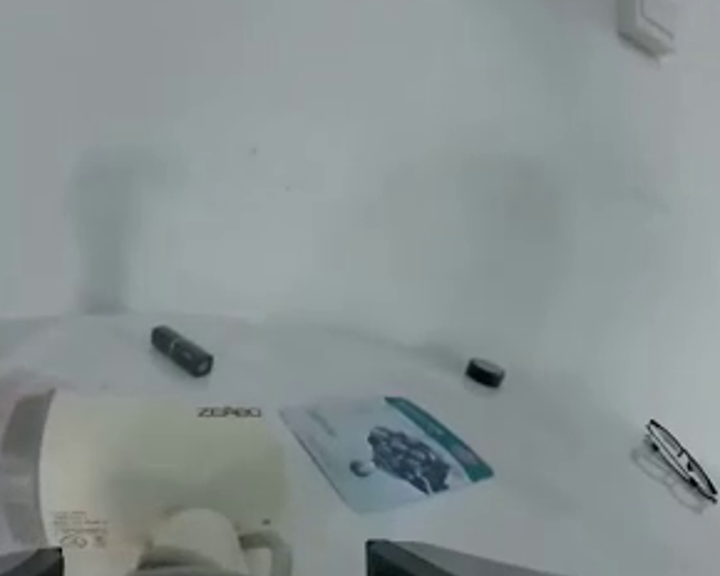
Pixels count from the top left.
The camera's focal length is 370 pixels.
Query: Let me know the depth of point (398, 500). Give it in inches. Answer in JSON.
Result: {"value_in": 9.0}
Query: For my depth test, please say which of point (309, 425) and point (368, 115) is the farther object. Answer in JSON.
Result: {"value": "point (368, 115)"}
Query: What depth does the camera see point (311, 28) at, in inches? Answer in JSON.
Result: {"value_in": 17.5}
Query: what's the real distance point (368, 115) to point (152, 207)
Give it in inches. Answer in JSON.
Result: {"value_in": 12.0}
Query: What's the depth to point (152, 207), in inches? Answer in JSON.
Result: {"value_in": 18.0}
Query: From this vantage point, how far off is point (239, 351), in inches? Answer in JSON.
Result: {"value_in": 15.4}
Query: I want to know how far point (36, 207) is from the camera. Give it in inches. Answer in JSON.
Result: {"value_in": 16.5}
